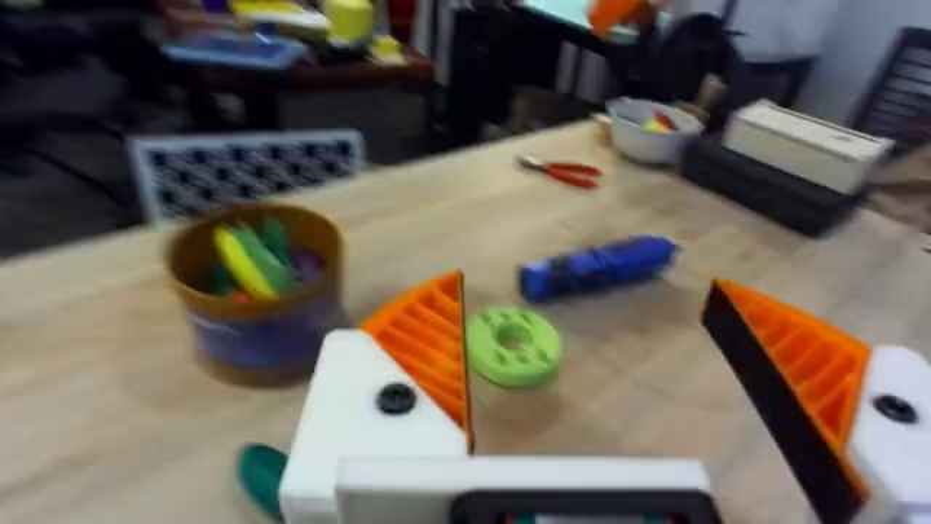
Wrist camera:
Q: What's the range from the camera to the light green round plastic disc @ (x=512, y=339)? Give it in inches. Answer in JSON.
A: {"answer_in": 20.1}
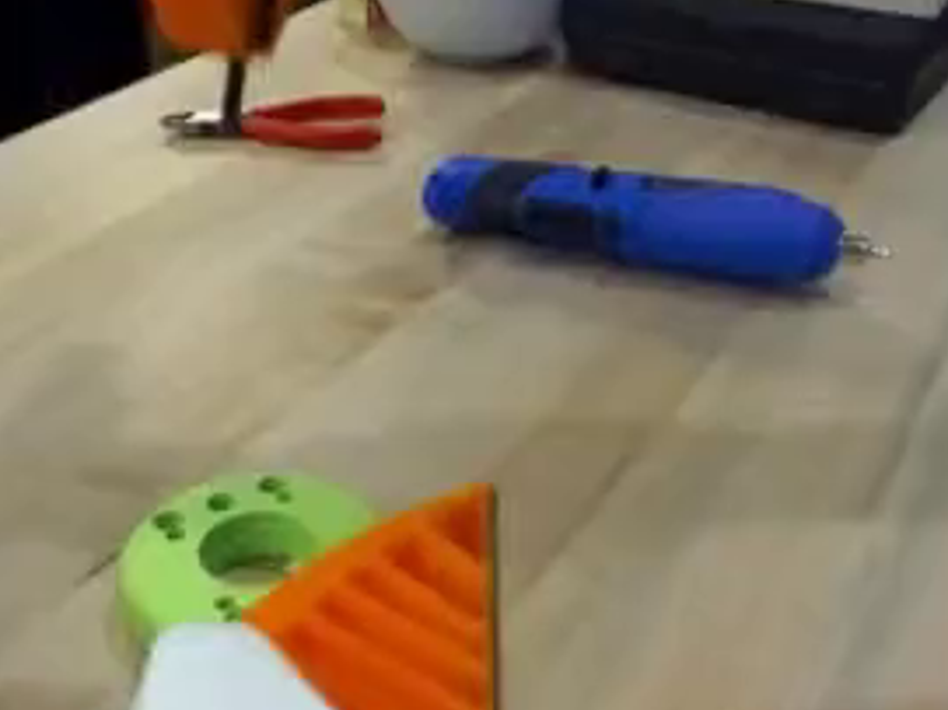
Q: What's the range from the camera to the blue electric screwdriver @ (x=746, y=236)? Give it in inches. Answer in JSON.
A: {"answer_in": 23.2}
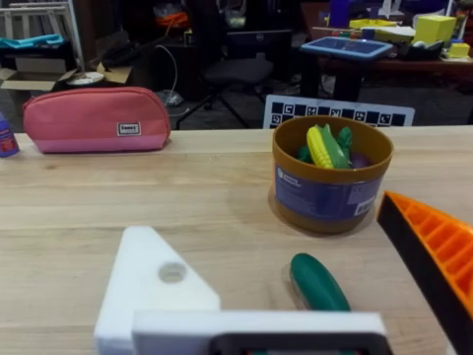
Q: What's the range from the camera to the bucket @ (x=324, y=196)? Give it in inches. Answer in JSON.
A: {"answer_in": 15.5}
